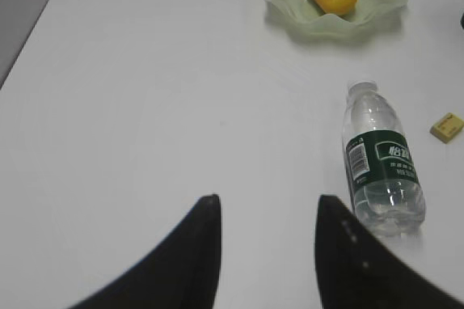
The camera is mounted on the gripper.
> In order to align with the yellow eraser, should the arm translate left or right?
right
> In order to align with the bottle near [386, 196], should the arm translate left or right?
right
> tcp to the bottle along the approach axis, how far
Answer in centimeters.
around 19.6 cm
> Looking at this photo, what's the depth of the yellow eraser? Answer in centimeters.
around 44.0 cm
